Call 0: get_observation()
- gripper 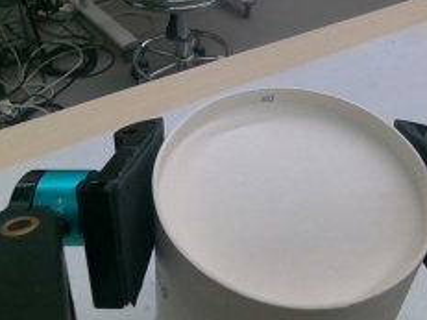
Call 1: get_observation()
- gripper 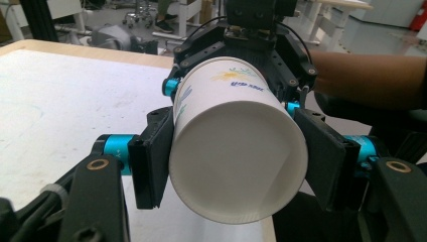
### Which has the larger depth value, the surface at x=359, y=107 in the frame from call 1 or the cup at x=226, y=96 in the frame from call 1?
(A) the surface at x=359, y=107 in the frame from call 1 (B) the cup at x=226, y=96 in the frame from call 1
(A) the surface at x=359, y=107 in the frame from call 1

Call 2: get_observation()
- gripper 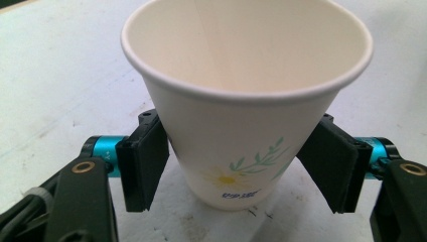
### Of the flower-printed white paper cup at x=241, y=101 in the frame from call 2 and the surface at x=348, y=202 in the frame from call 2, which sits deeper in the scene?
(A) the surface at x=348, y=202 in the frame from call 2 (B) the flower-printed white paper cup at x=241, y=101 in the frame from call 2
(A) the surface at x=348, y=202 in the frame from call 2

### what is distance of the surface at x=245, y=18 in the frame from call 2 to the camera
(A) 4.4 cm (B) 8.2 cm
(B) 8.2 cm

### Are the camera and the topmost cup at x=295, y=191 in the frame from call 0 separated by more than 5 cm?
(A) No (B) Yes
(B) Yes

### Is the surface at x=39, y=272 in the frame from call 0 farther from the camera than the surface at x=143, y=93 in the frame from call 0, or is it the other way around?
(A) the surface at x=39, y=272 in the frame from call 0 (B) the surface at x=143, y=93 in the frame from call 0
(B) the surface at x=143, y=93 in the frame from call 0

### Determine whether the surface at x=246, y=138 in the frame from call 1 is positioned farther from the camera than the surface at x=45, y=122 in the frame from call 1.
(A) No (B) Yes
(A) No

